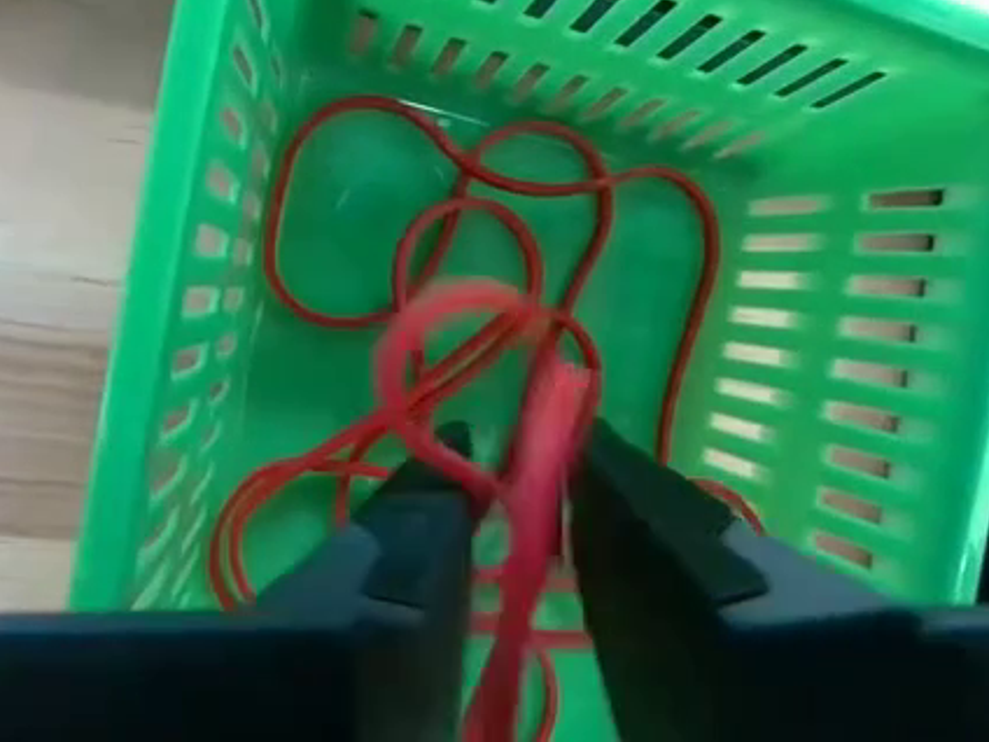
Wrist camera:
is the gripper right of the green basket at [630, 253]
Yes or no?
No.
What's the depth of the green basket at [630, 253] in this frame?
145 millimetres, roughly.
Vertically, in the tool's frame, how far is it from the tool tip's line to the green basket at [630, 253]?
Moving 17 millimetres up aligns it.
